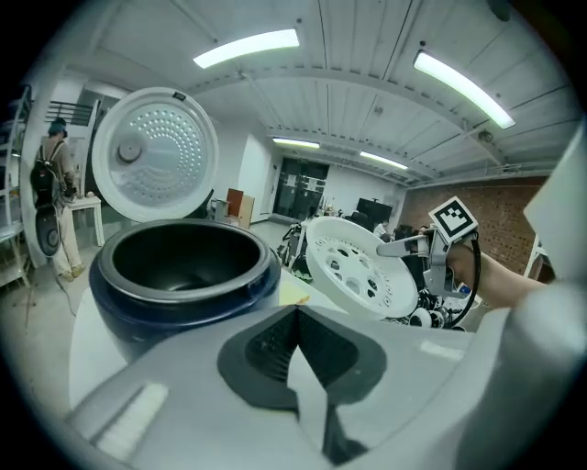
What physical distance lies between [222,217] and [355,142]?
3.576m

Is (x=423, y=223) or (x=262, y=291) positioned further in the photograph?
(x=423, y=223)

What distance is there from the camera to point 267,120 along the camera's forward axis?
9.128 ft

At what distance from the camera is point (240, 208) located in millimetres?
3083

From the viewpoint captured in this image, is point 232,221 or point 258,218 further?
point 258,218

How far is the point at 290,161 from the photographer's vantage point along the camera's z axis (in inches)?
187.76

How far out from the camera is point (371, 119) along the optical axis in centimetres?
186.4

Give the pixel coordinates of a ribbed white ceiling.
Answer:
[367, 55]

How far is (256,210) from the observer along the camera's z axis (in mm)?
4210

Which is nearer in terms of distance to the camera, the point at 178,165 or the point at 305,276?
the point at 178,165

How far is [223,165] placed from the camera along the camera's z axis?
2949mm

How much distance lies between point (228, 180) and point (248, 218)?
42.46 inches

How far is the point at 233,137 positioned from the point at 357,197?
4071 millimetres

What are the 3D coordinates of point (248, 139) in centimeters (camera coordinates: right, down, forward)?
(-108.2, -225.2, 275.3)

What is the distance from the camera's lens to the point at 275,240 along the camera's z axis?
10.652 feet

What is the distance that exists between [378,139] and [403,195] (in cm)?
256.6

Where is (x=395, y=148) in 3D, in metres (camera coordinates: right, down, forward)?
(2.345, -2.057, 2.472)

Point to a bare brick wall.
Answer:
[518,207]

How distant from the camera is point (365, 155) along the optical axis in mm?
2741
